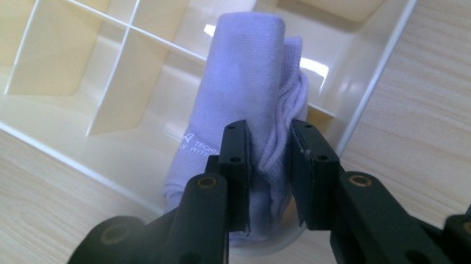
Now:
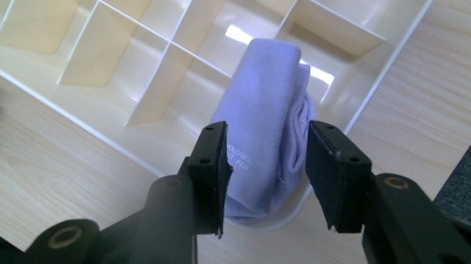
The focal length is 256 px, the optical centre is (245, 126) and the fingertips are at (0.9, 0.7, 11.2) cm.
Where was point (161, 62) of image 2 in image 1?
[122, 53]
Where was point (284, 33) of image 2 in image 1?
[271, 6]
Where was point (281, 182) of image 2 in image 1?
[272, 197]
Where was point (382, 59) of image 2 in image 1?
[392, 18]
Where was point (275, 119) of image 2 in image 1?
[259, 117]
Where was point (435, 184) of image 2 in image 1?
[470, 185]
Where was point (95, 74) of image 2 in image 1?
[57, 80]
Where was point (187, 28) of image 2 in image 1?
[152, 11]
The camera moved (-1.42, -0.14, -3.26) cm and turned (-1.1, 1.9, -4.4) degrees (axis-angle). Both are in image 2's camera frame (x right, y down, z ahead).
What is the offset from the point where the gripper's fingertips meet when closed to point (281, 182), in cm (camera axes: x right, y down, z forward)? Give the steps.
In image 1: (272, 197)
Lens distortion: small
Corrected for the turn = (272, 197) rotated by (1.1, -1.9, 4.4) degrees = (258, 193)
Parallax in x = 258 - 281 = -23 px
Pixels from centre = 258 - 245 = 13 px
Depth = (focal length * move right - pixels from centre * move ahead) / parallax = (256 * (-1.42) - 13 * (-3.26)) / (-23) = (-363.52 - (-42.38)) / (-23) = -321.14 / (-23) = 14.0 cm
Right of the camera = (x - centre x) * depth / focal length = (281 - 245) * 14.0 / 256 = 2.0 cm
Down from the camera = (y - centre y) * depth / focal length = (182 - 126) * 14.0 / 256 = 3.1 cm
Offset = (right, down, depth) - fingertips = (2.0, 3.1, 14.0) - (0.9, 0.7, 11.2) = (1.1, 2.4, 2.8) cm
Between the fingers? no
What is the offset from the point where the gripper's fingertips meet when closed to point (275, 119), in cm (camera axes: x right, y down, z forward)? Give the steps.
In image 1: (259, 117)
Lens distortion: small
Corrected for the turn = (259, 117) rotated by (1.1, -1.9, 4.4) degrees = (251, 113)
Parallax in x = 251 - 275 = -24 px
Pixels from centre = 251 - 245 = 6 px
Depth = (focal length * move right - pixels from centre * move ahead) / parallax = (256 * (-1.42) - 6 * (-3.26)) / (-24) = (-363.52 - (-19.56)) / (-24) = -343.96 / (-24) = 14.3 cm
Right of the camera = (x - centre x) * depth / focal length = (275 - 245) * 14.3 / 256 = 1.7 cm
Down from the camera = (y - centre y) * depth / focal length = (119 - 126) * 14.3 / 256 = -0.4 cm
Offset = (right, down, depth) - fingertips = (1.7, -0.4, 14.3) - (0.9, 0.7, 11.2) = (0.8, -1.1, 3.1) cm
Between the fingers? no
